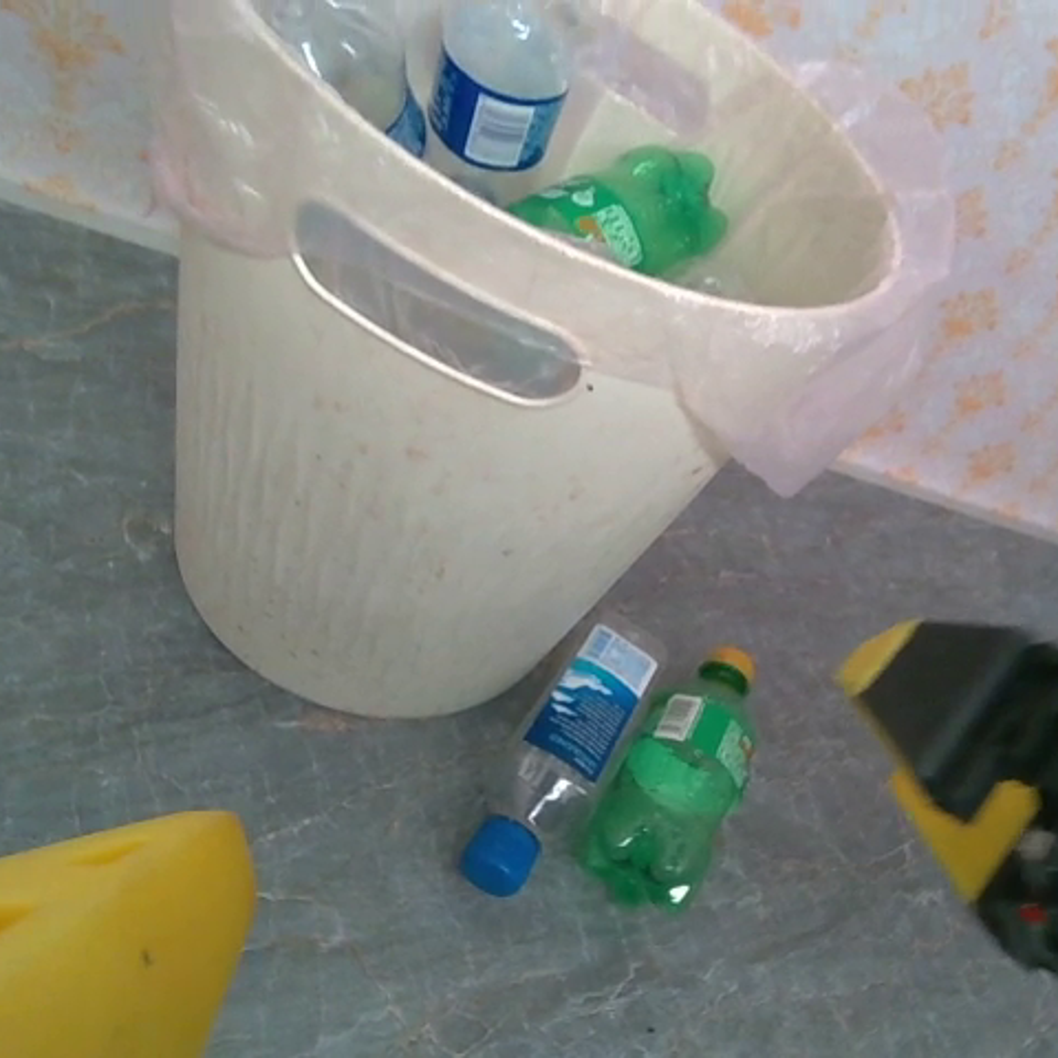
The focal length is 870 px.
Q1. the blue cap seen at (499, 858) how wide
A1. 1.1 inches wide.

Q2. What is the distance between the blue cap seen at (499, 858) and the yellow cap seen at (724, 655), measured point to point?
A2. Somewhere around 7.3 inches.

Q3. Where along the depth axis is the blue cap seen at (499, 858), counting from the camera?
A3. The camera is 15.0 inches from the blue cap seen at (499, 858).

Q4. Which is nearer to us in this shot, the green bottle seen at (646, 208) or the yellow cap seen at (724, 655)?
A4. Pretty sure it's the green bottle.

